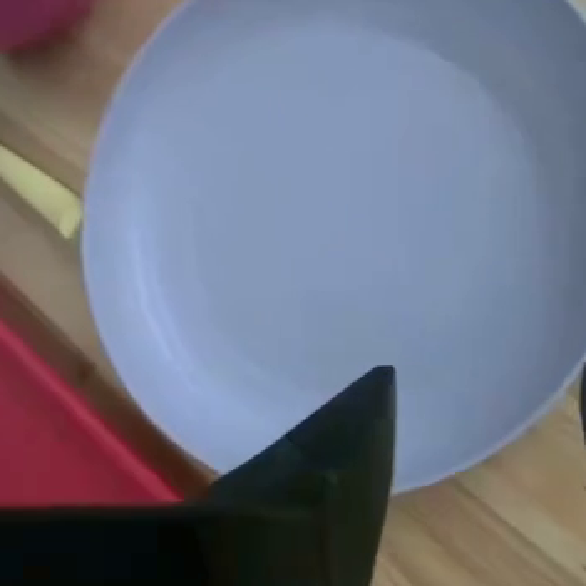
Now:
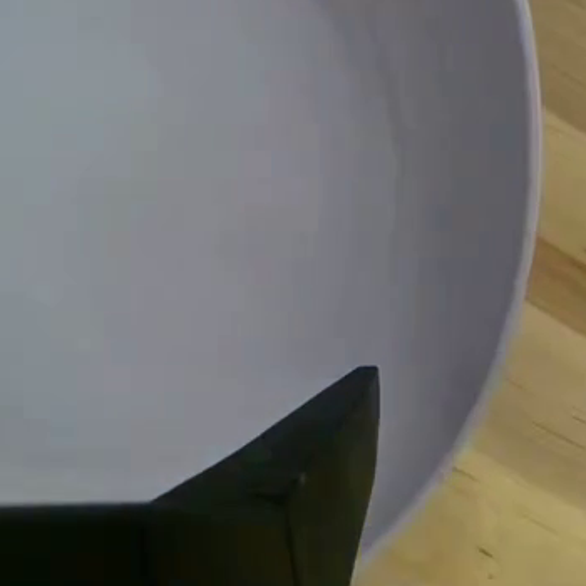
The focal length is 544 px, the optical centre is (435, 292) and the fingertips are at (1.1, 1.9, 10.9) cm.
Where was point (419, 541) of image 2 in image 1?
[529, 460]
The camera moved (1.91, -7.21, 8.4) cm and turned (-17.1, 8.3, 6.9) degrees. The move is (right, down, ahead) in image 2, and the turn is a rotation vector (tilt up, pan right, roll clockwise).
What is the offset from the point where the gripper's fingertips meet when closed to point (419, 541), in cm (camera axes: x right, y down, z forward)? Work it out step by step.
Same point in image 1: (529, 460)
Lens distortion: small
With the camera's turn undone = (529, 460) rotated by (17.1, -8.3, -6.9) degrees = (455, 284)
Disparity in y = 284 - 541 = -257 px
Pixels from centre = 284 - 292 = -8 px
Depth = (focal length · move down - pixels from centre · move ahead) / disparity = (544 · (-7.21) - (-8) · 8.4) / (-257) = (-3922.24 - (-67.2)) / (-257) = -3855.04 / (-257) = 15.0 cm
Right of the camera = (x - centre x) · depth / focal length = (419 - 435) · 15.0 / 544 = -0.4 cm
Down from the camera = (y - centre y) · depth / focal length = (541 - 292) · 15.0 / 544 = 6.9 cm
From the fingertips = (right, down, depth) - fingertips = (-0.4, 6.9, 15.0) - (1.1, 1.9, 10.9) = (-1.5, 5.0, 4.1) cm
Is that point where the fingertips would close? no
